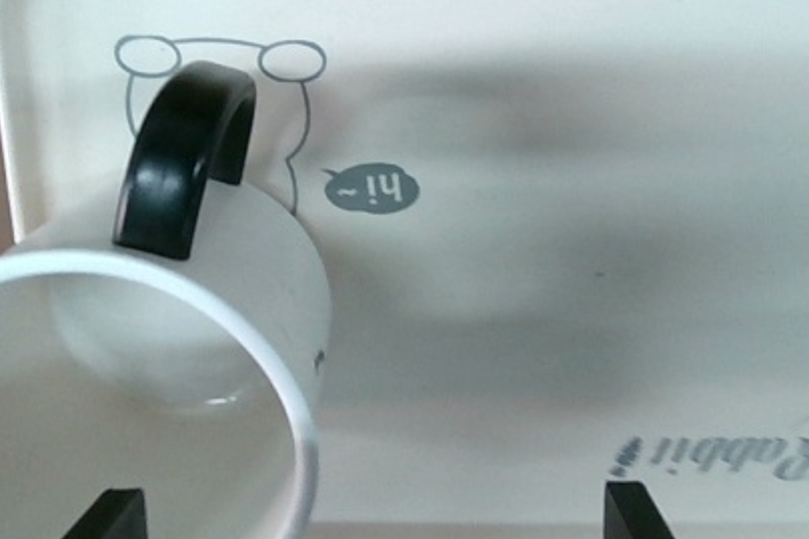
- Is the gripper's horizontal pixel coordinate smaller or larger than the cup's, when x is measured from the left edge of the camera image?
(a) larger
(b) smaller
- (a)
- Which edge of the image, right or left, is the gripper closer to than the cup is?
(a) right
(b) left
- (a)
